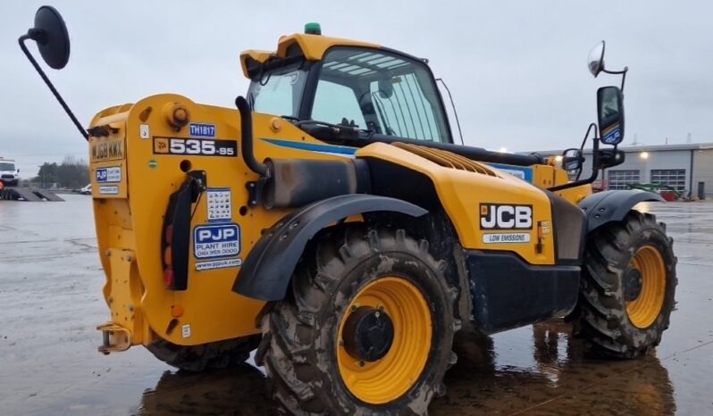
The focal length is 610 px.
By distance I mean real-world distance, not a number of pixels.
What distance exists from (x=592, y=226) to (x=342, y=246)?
99.3 inches

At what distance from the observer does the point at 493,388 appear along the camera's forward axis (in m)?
4.21

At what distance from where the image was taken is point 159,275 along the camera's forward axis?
3.18m

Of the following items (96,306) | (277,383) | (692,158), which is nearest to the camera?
(277,383)

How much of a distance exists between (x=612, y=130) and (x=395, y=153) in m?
1.77

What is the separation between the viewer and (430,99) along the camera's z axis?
4.72m

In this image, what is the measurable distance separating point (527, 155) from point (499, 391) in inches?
84.4

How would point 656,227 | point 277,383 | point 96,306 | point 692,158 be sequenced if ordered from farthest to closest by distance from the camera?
point 692,158 → point 96,306 → point 656,227 → point 277,383

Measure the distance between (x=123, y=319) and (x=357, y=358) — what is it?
1.30 m

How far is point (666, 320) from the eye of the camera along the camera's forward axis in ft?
17.0

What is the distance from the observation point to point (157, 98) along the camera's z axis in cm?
315

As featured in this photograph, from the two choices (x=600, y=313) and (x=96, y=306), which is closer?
(x=600, y=313)

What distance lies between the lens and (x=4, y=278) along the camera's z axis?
9172 mm

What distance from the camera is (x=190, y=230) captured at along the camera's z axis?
126 inches

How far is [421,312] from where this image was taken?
3.51 metres

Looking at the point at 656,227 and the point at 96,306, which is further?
the point at 96,306

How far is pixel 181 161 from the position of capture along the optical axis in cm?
322

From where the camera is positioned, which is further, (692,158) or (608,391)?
(692,158)

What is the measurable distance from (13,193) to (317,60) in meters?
41.5

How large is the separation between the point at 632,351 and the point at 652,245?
922 mm

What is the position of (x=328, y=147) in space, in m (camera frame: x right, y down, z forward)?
(-0.17, -0.37, 3.73)

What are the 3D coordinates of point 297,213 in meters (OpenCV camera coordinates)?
(-0.31, 0.03, 3.23)

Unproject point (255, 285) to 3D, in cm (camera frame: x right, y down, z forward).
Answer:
(-49, 38, 297)
